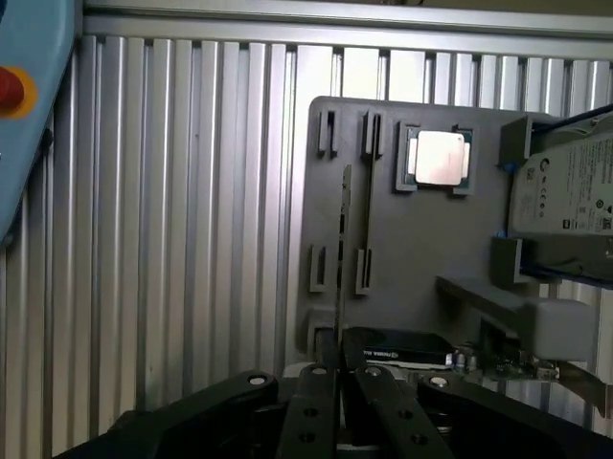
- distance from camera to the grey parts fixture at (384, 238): 0.314 m
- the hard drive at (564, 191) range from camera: 0.248 m
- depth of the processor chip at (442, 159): 0.300 m
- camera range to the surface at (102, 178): 0.317 m
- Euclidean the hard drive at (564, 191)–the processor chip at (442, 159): 0.088 m
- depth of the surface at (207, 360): 0.323 m
